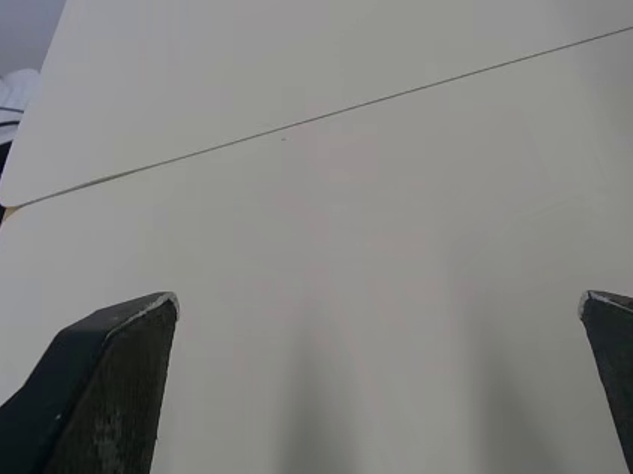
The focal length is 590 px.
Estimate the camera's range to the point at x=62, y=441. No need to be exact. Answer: 59 mm
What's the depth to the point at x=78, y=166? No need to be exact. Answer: 241 mm
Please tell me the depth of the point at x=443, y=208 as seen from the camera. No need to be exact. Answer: 168 mm
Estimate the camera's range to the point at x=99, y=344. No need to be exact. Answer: 73 mm
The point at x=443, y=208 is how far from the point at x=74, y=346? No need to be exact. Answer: 118 mm
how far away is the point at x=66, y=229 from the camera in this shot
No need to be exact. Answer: 220 mm
